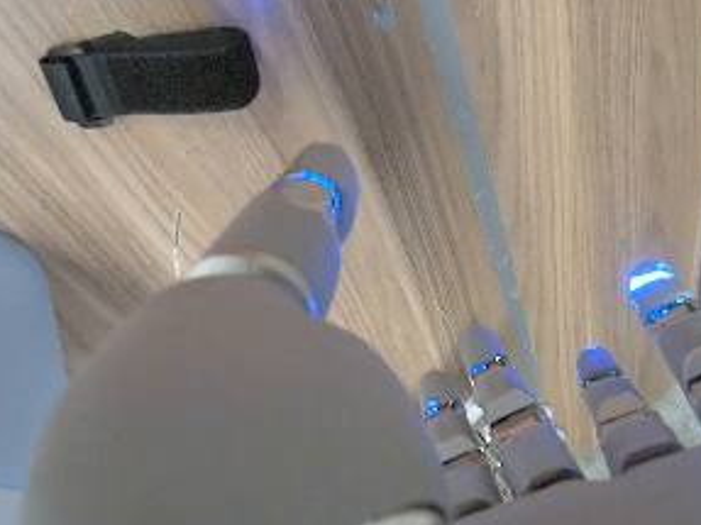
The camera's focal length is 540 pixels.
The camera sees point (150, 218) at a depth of 32.8 cm.
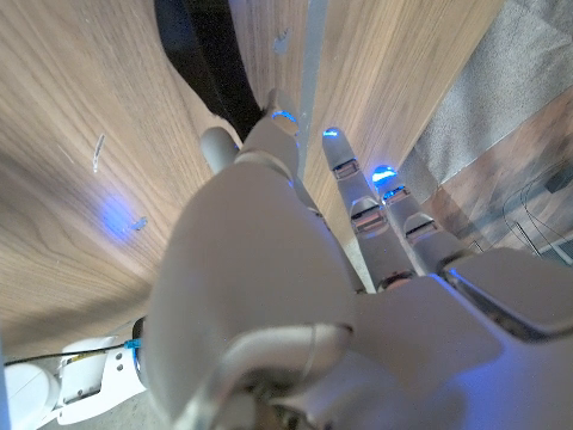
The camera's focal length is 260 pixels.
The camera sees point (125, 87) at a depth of 19.0 cm.
